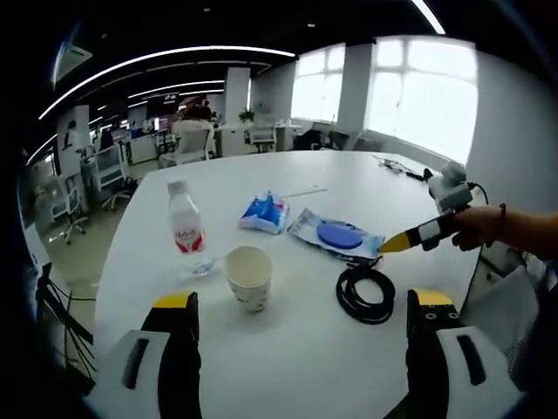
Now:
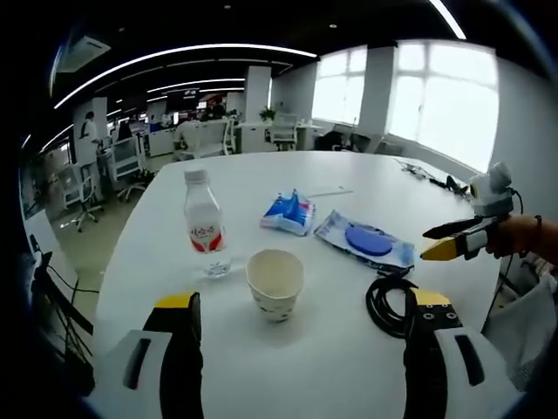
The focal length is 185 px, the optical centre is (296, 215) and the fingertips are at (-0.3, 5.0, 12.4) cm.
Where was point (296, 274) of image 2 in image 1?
[266, 267]
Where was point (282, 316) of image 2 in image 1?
[258, 306]
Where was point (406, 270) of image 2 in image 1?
[375, 260]
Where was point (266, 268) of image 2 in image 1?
[240, 262]
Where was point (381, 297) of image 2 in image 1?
[350, 287]
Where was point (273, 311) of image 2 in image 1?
[248, 301]
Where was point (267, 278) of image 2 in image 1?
[241, 271]
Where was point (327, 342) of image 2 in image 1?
[300, 329]
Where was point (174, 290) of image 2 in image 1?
[166, 289]
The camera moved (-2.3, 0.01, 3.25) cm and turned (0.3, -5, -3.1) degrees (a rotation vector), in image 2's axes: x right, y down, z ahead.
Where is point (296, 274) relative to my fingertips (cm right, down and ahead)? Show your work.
Same point in image 1: (266, 267)
Lens distortion: too large to triangulate
Estimated depth: about 20.7 cm
Right of the camera: about -0.1 cm
Down from the camera: about 6.8 cm
From the fingertips = (right, down, depth) - fingertips = (-0.1, 6.8, 20.7) - (-0.3, 5.0, 12.4) = (0.2, 1.8, 8.3) cm
Between the fingers? no
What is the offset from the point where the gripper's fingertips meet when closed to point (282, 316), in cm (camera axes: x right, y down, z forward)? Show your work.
Same point in image 1: (258, 306)
Lens distortion: too large to triangulate
Estimated depth: about 21.0 cm
Right of the camera: about -1.8 cm
Down from the camera: about 12.8 cm
From the fingertips = (right, down, depth) - fingertips = (-1.8, 12.8, 21.0) - (-0.3, 5.0, 12.4) = (-1.5, 7.8, 8.6) cm
Between the fingers? no
